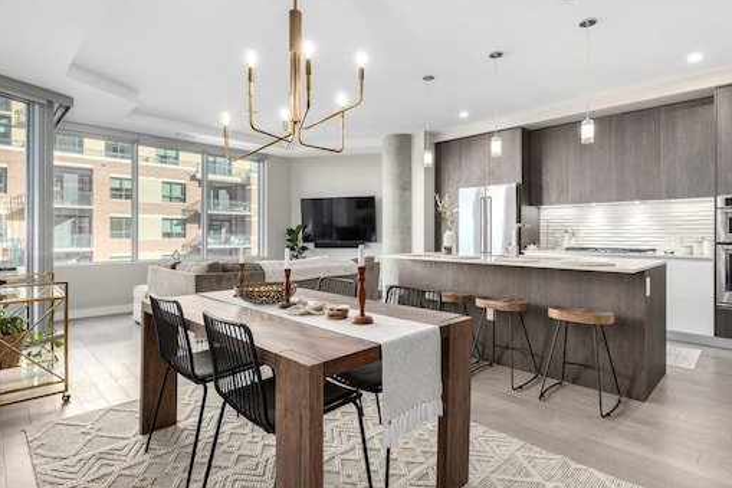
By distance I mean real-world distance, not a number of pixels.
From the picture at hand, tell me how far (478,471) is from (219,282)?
10.5 ft

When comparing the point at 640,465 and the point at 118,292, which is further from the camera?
the point at 118,292

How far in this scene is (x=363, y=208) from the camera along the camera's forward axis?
8138mm

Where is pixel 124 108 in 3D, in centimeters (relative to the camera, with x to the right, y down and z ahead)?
(-293, -165, 548)

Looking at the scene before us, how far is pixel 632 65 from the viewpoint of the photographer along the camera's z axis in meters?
4.10

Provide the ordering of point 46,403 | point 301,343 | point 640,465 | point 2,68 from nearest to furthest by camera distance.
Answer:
point 301,343
point 640,465
point 46,403
point 2,68

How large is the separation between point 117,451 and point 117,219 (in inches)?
200

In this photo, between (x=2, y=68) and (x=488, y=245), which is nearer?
(x=2, y=68)

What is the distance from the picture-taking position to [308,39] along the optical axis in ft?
11.9

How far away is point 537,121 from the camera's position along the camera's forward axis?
18.6 ft

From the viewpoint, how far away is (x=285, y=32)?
3539 millimetres

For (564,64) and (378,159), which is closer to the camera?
(564,64)

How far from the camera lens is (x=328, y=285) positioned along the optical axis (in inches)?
140

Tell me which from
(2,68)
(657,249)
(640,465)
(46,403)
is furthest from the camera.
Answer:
(657,249)

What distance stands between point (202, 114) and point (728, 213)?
21.0ft

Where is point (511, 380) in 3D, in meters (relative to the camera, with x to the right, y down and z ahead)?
(1.16, 1.09, 3.48)

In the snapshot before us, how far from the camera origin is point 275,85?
194 inches

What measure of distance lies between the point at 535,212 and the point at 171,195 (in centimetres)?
579

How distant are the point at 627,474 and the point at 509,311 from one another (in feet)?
5.38

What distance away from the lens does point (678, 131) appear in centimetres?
475

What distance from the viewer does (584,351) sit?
3.38 m

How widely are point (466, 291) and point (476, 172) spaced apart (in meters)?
2.76

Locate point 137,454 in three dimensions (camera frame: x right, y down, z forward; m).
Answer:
(-1.24, 1.14, 2.50)
